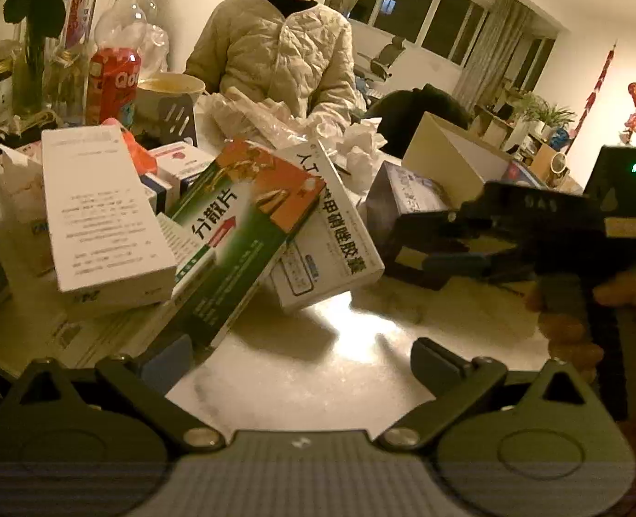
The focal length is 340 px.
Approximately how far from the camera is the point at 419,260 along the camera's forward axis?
321mm

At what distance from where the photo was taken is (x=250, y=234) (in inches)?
8.85

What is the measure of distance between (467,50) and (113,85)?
16.764 feet

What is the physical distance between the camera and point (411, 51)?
3.912 meters

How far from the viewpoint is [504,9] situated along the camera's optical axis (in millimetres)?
3203

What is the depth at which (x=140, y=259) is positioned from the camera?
0.481ft

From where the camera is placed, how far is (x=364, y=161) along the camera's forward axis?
0.461 m

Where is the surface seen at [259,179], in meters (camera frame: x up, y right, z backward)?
(0.058, -0.042, -0.242)

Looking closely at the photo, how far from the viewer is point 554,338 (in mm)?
185

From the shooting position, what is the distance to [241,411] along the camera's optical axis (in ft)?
0.620

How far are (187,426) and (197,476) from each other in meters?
0.016

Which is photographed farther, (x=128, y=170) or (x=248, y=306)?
(x=248, y=306)

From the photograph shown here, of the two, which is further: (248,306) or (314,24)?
(314,24)

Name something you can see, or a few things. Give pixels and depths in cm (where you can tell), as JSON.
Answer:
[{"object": "paper cup", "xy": [170, 92]}, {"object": "white printed box", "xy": [101, 220], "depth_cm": 14.6}, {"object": "cream padded jacket", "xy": [280, 60], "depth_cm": 62.6}]

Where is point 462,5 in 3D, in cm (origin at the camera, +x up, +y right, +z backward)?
(350.3, 207.8, -346.9)

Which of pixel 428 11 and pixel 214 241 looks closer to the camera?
pixel 214 241

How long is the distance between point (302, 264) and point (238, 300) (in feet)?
0.188

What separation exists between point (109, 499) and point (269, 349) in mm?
196
